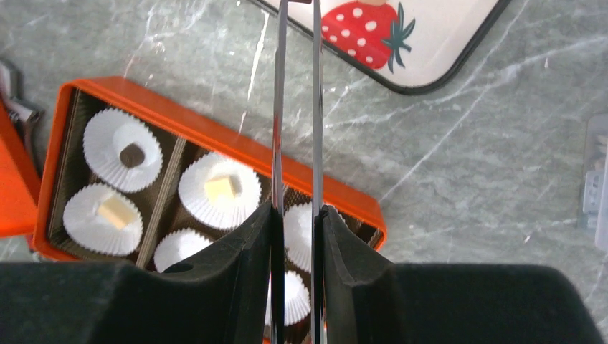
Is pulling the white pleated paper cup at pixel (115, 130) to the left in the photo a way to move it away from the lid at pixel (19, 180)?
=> no
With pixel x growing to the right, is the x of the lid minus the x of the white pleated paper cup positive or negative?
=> negative
